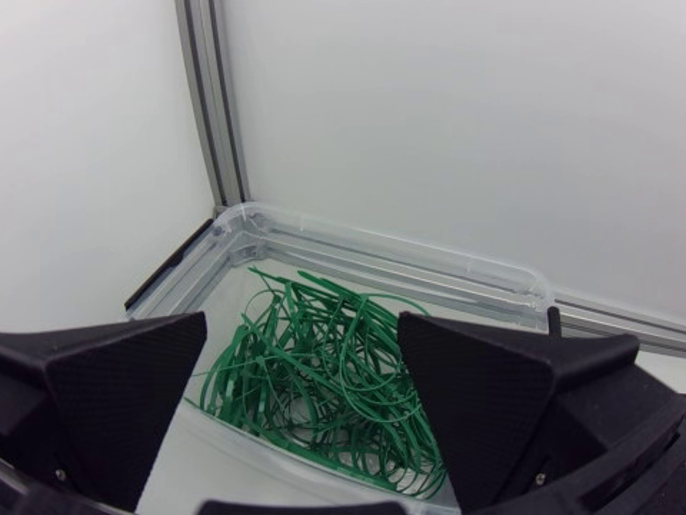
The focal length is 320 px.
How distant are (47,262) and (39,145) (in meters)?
0.11

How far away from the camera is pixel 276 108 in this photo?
14.38 inches

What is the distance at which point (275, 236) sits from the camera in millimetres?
277

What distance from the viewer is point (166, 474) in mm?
244

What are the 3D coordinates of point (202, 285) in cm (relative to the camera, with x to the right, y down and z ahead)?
(-11.6, 2.5, 25.2)

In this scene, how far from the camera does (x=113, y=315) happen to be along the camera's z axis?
305 mm

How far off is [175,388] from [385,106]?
0.33 meters

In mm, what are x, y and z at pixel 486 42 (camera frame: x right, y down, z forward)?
(146, -199, 238)

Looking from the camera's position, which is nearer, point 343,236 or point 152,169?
point 343,236

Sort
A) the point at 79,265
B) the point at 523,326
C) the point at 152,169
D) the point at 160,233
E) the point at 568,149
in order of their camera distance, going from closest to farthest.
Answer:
the point at 523,326
the point at 79,265
the point at 568,149
the point at 152,169
the point at 160,233

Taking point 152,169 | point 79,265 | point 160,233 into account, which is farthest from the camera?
point 160,233

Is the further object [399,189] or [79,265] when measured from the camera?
[399,189]

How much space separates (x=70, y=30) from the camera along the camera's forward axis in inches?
5.98

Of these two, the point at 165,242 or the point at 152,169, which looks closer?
the point at 152,169

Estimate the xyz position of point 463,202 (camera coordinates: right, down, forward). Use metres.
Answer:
(0.145, -0.063, 0.364)

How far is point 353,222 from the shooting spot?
1.451 ft

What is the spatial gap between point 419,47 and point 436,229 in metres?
0.22

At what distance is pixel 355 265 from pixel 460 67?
219 mm

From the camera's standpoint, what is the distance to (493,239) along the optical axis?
37.9cm

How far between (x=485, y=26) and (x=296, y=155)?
0.28 metres

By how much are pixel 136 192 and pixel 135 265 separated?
0.09m

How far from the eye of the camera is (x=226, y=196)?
1.406 ft

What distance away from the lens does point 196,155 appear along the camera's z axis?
374 millimetres
